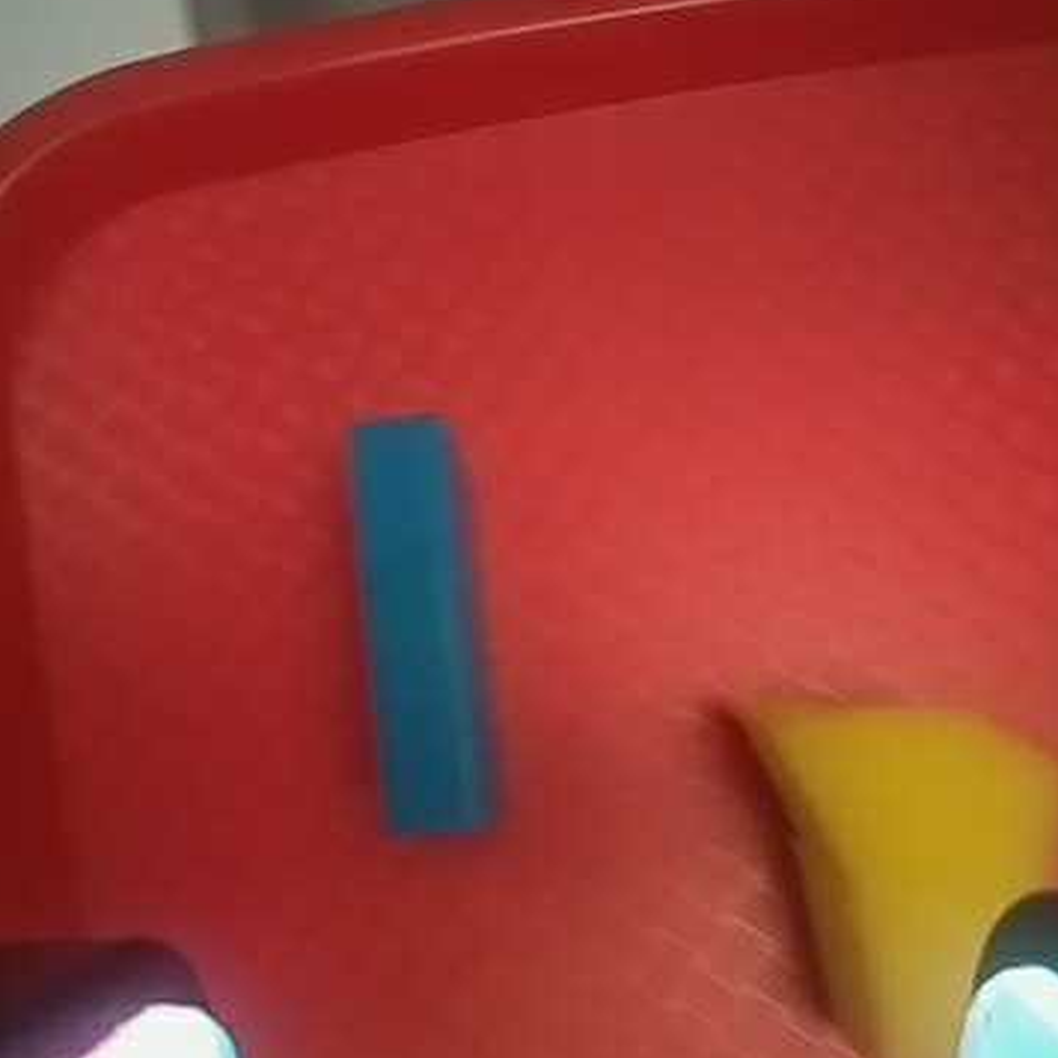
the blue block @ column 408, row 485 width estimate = 1.6cm
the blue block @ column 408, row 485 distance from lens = 14.8cm
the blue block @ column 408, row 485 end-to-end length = 6.2cm
